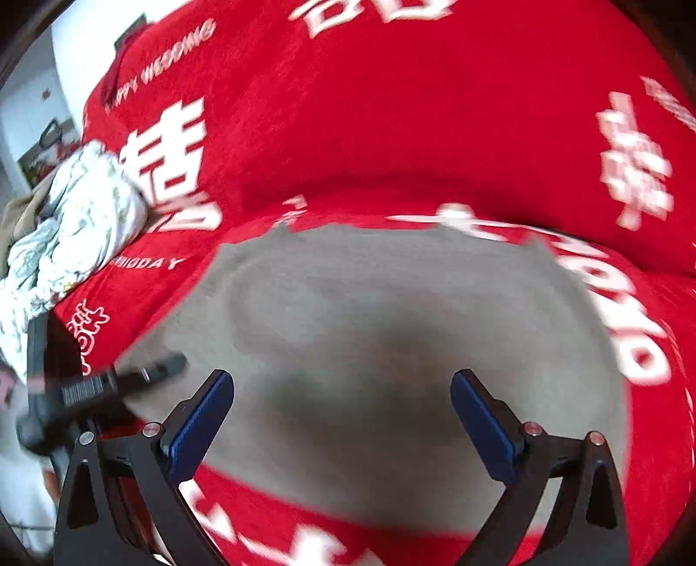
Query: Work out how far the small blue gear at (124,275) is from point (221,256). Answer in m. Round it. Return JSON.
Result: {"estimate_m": null}
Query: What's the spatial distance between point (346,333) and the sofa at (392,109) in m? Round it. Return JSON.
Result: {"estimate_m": 0.27}
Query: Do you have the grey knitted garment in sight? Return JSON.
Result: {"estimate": true}
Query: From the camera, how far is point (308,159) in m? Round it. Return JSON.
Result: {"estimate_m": 0.33}
